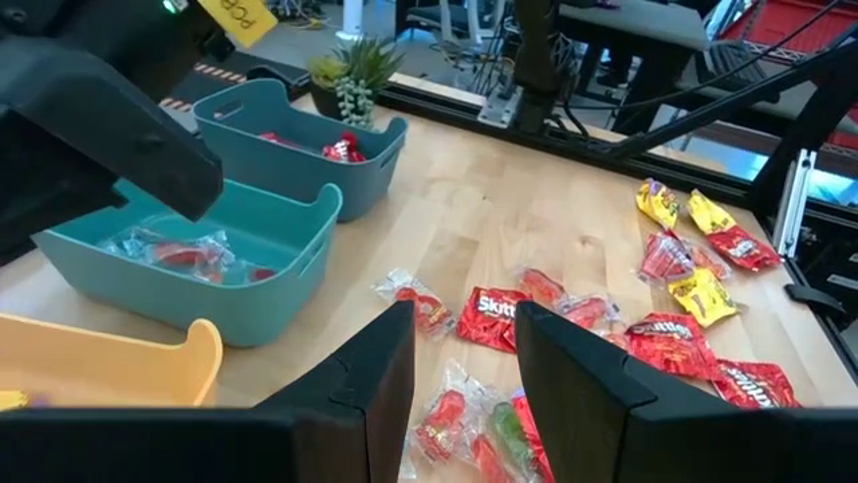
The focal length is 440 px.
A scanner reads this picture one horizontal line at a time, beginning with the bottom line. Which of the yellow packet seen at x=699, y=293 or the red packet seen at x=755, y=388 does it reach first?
the red packet
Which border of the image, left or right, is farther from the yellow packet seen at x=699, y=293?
left
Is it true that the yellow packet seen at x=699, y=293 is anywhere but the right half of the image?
no
